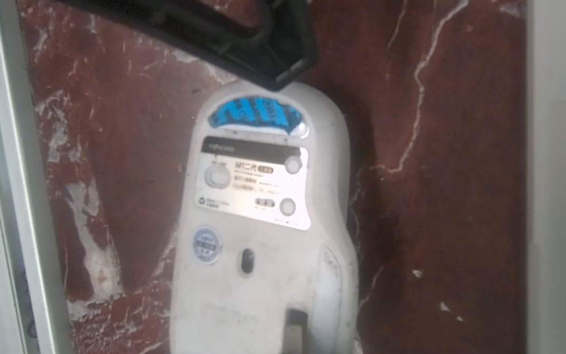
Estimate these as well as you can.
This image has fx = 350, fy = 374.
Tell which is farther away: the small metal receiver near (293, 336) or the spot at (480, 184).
The spot at (480, 184)
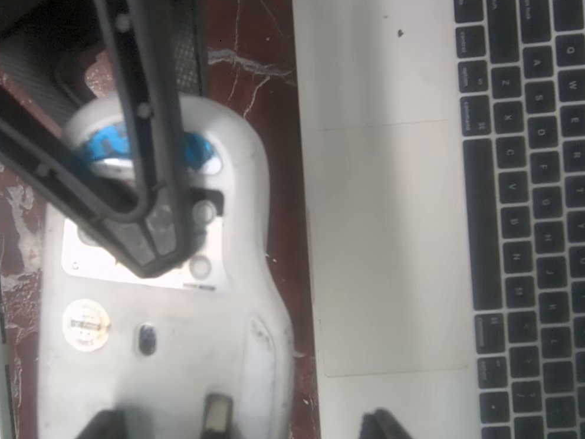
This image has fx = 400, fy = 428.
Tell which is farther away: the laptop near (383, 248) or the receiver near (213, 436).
The laptop
